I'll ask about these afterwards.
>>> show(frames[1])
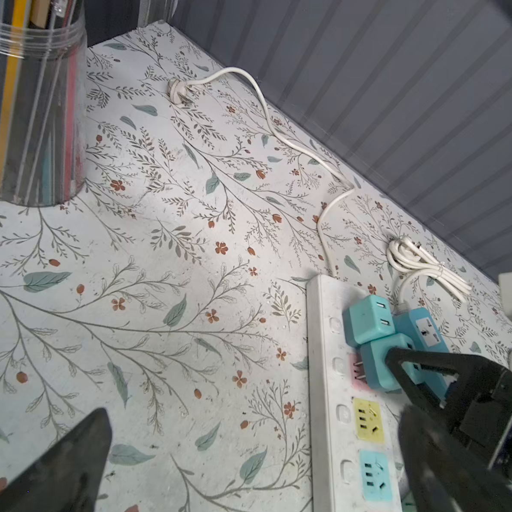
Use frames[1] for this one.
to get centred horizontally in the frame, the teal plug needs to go left.
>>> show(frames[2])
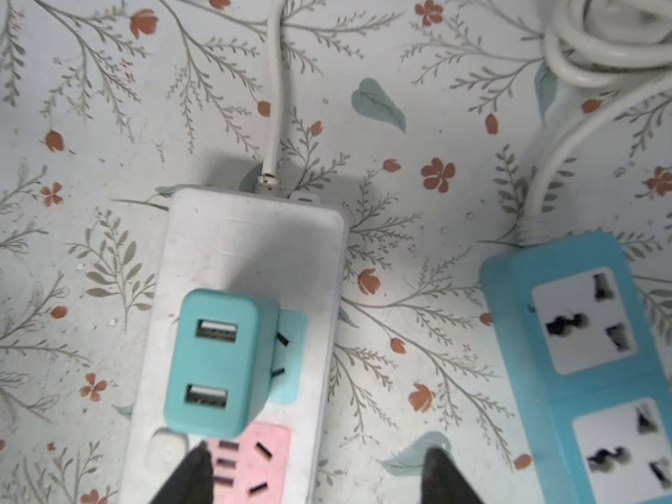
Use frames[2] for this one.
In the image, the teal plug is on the left.
